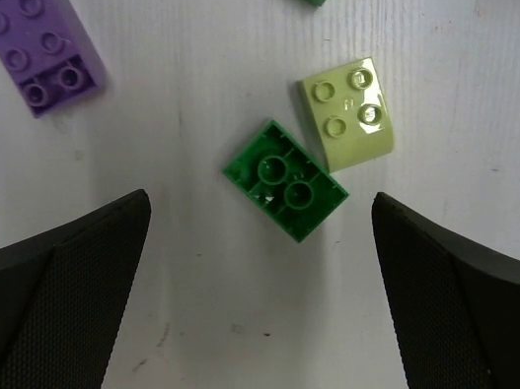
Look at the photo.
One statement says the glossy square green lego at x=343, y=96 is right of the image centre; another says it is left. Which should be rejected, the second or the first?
the second
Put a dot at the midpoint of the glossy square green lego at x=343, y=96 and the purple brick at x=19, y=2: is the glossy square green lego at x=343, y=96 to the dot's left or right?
right
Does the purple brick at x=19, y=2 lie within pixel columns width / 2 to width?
no
